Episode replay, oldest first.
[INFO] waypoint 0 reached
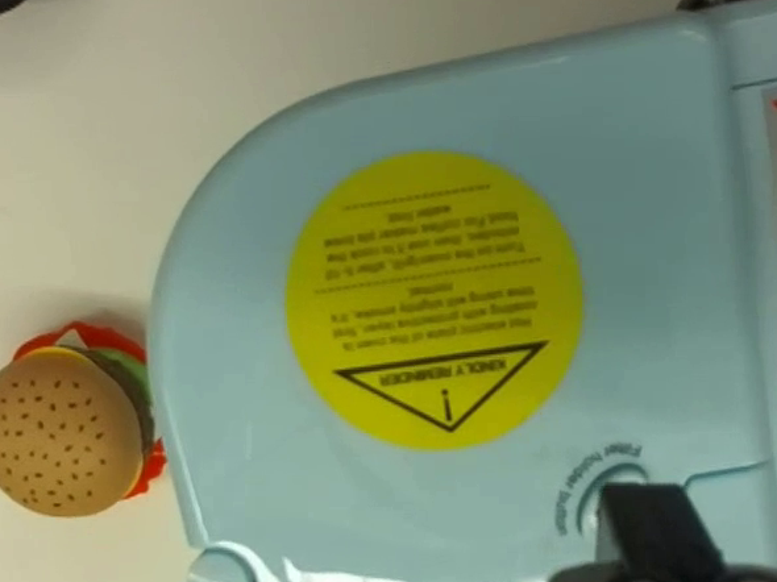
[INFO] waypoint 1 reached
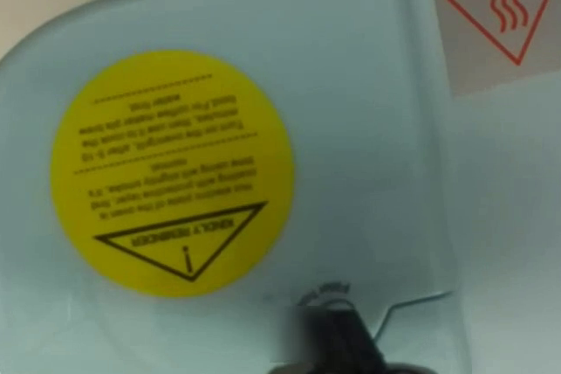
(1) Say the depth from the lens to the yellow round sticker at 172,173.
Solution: About 0.169 m.
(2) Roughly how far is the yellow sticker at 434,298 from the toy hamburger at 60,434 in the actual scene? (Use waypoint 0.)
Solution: About 0.222 m apart.
